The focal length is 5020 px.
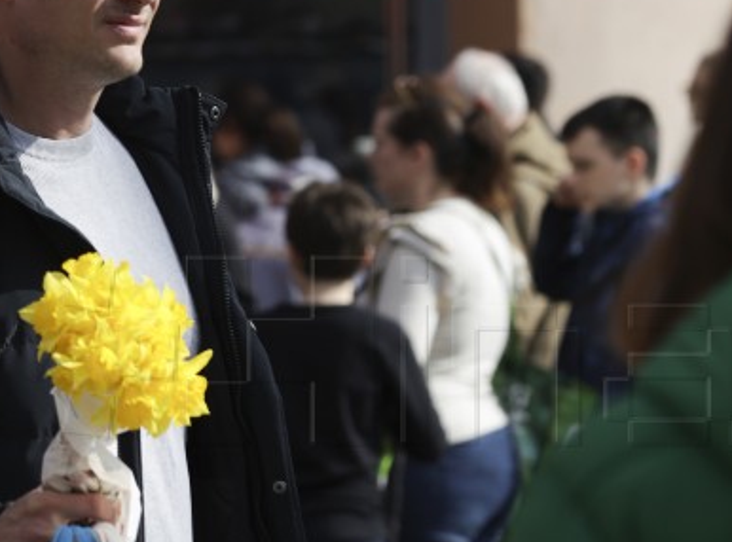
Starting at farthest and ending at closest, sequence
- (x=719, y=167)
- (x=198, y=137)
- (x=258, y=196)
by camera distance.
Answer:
(x=258, y=196)
(x=198, y=137)
(x=719, y=167)

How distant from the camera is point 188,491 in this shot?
678cm

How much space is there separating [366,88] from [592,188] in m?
10.7

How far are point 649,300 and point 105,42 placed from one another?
110 inches

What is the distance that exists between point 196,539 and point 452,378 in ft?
24.7

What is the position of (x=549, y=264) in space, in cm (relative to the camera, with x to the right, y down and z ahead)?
(56, -2, 1536)

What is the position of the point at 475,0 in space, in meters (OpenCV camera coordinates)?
(0.53, -1.32, 24.50)

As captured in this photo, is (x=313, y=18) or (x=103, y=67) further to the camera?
(x=313, y=18)

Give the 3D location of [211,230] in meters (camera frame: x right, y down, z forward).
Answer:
(-0.21, -0.06, 6.96)

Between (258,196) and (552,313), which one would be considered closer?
(552,313)

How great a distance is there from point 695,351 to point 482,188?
11353 millimetres

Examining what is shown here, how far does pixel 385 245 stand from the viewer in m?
14.3

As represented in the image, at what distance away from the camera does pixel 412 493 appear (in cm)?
1408

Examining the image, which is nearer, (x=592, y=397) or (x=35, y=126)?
(x=35, y=126)

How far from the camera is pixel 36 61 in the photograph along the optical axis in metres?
6.77

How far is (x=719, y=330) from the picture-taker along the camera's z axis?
371 cm

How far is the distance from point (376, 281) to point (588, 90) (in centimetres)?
1033

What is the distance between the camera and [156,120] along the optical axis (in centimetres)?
706

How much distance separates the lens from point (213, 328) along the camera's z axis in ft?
22.5

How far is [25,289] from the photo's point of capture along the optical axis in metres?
6.41

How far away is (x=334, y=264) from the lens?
13494 mm

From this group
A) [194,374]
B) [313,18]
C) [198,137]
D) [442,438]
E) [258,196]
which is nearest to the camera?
[194,374]

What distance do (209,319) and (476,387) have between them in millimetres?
7555
